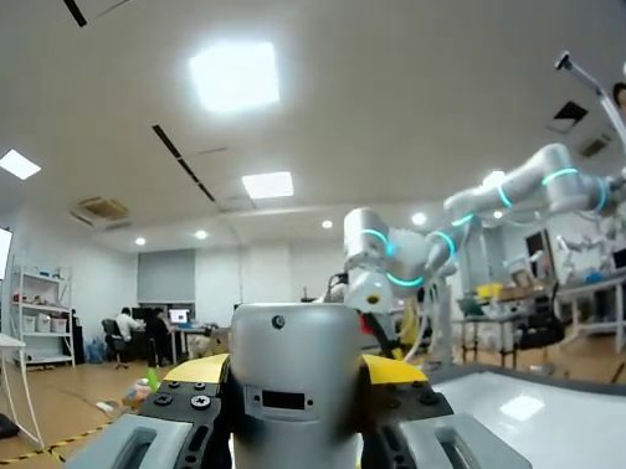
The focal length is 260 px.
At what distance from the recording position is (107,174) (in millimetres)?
2411

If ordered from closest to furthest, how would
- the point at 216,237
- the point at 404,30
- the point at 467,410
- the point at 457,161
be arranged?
1. the point at 467,410
2. the point at 404,30
3. the point at 457,161
4. the point at 216,237

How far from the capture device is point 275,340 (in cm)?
7.9

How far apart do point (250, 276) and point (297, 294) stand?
40.62 inches

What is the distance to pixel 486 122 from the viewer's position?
2.257 meters

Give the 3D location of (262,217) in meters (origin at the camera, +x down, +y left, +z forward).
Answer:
(-0.275, 0.814, 4.221)

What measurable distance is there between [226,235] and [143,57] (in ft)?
12.455

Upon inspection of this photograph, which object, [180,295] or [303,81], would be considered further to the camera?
[180,295]

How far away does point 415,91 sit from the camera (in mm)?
1960

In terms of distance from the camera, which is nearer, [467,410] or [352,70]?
[467,410]

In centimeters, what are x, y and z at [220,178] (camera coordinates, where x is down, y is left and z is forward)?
(-71.3, 114.4, 308.8)

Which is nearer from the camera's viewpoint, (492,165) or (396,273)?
(396,273)

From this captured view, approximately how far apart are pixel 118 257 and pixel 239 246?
2.824m

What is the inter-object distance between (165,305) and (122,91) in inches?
180.78

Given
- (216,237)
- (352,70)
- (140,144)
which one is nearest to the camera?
(352,70)

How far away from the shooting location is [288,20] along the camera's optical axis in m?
1.276

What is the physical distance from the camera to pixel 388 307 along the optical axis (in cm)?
45.7

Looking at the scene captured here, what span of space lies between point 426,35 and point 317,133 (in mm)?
1453

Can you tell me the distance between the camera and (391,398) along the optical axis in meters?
0.070

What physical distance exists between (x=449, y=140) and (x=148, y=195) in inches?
155.16

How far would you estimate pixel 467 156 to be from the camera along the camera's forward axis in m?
2.968

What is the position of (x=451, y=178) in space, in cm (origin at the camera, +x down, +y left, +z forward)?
(-86.5, -209.4, 352.9)

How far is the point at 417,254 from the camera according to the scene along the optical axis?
1.946 feet
